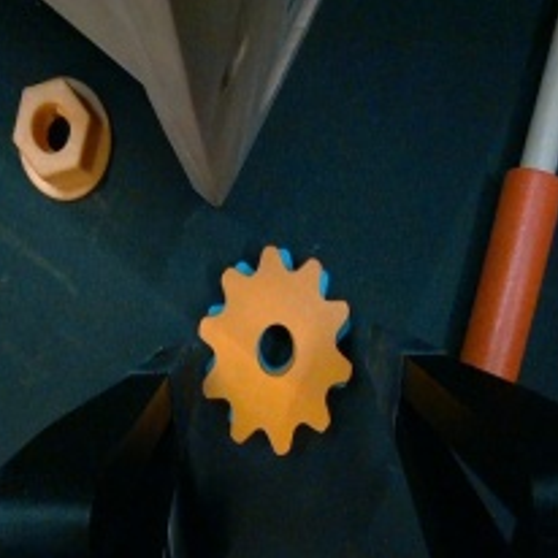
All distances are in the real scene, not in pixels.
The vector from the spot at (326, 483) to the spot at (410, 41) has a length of 5in.
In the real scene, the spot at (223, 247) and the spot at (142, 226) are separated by 1in, point to point.
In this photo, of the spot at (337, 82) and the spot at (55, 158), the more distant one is the spot at (337, 82).
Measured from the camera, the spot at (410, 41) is 6in away.
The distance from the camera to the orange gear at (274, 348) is 6in.
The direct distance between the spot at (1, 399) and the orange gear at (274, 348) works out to 4in.
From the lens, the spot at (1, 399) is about 6in away.
